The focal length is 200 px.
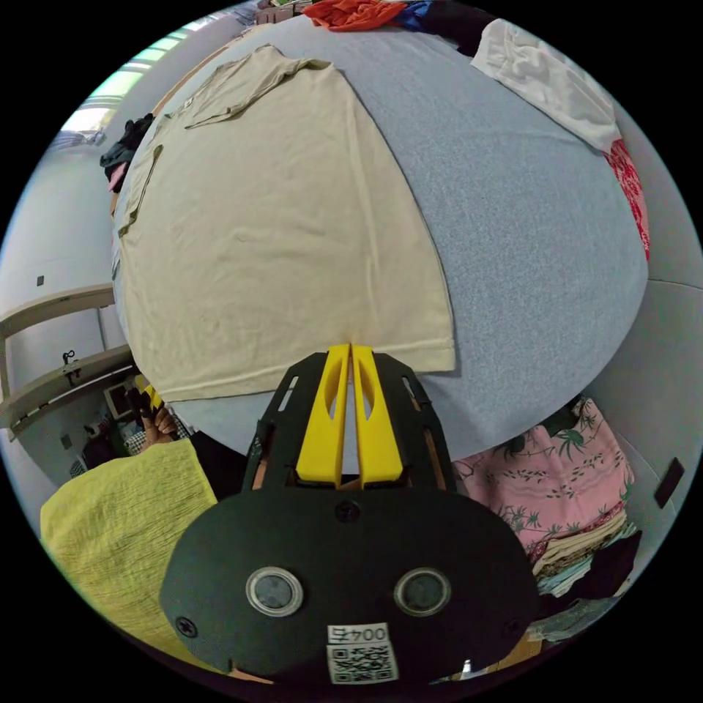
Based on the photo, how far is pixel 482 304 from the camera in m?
0.178

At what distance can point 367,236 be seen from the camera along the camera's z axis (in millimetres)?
189

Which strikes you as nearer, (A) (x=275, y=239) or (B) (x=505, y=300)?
(B) (x=505, y=300)

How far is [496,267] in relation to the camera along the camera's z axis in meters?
0.165

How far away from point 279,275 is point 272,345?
88 mm

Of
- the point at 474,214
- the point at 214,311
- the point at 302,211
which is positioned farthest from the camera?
the point at 214,311

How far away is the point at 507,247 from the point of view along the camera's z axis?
155 mm

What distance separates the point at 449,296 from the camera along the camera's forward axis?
18.6cm

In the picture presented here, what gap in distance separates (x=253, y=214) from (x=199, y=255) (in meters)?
0.124

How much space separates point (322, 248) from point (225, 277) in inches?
6.09

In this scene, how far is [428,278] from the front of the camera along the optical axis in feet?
0.603

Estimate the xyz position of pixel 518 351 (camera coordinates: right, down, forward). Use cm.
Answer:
(17.8, -0.6, 17.8)

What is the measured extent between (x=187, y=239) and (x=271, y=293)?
0.742 feet

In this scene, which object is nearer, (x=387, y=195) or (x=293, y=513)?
(x=293, y=513)

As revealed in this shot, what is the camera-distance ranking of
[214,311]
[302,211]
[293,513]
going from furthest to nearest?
[214,311] > [302,211] > [293,513]

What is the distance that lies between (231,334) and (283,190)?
20.8 cm

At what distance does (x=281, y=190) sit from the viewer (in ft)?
0.640

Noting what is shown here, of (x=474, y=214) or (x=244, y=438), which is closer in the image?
(x=474, y=214)

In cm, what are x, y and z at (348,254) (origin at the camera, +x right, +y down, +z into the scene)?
(-0.5, -10.7, 19.8)

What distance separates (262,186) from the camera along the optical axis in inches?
7.81

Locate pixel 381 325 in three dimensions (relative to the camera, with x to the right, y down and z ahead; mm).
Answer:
(29, -33, 209)

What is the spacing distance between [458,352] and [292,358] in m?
0.192

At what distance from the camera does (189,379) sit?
32.3 cm
